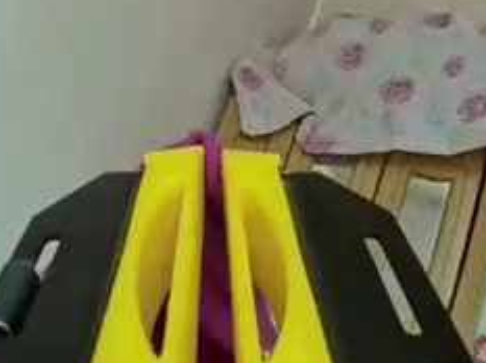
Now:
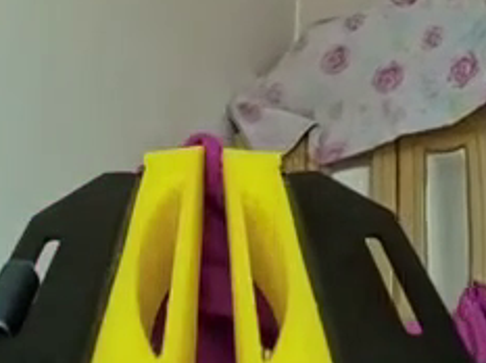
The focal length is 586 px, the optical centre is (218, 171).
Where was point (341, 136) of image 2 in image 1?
[333, 131]
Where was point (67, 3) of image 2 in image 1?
out of view
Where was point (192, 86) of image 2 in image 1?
[203, 38]
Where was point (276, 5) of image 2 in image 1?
out of view
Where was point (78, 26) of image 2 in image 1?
out of view
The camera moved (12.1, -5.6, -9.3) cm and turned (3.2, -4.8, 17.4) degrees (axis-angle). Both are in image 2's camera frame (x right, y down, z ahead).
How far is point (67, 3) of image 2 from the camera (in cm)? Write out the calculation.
In image 1: out of view, so can't triangulate
Depth ≈ 214.7 cm
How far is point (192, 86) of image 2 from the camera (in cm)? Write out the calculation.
In image 1: (203, 38)
Lens distortion: small
Without the rotation = (203, 38) rotated by (-3.2, 4.8, -17.4) degrees = (218, 75)
Disparity in x = 218 − 192 = 26 px
Pixels from centre = 218 − 218 = 0 px
Depth = (focal length × move right − pixels from centre × move ahead) ÷ disparity = (586 × 12.1 − 0 × (-9.3)) ÷ 26 = (7090.6 − 0) ÷ 26 = 7090.6 ÷ 26 = 272.7 cm
